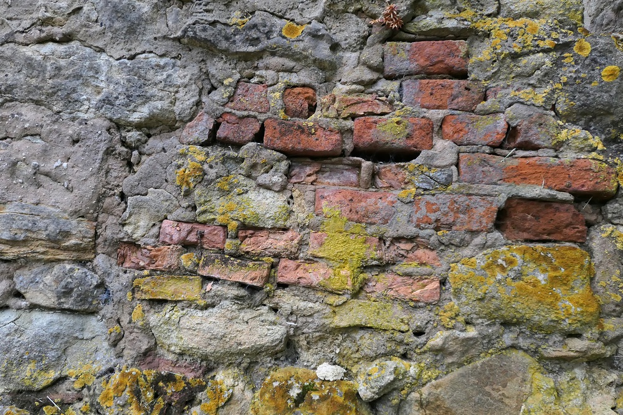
The moss-covered stone located at <528, 287>: how long?
A. 433 mm
B. 298 mm
C. 628 mm
D. 205 mm
Answer: D. 205 mm
what is distance of the red brick located at <541, 173> to the camera
A. 203 mm
B. 350 mm
C. 602 mm
Answer: C. 602 mm
Figure out the length of the gray stone located at <218, 331>.
A. 201 mm
B. 131 mm
Answer: A. 201 mm
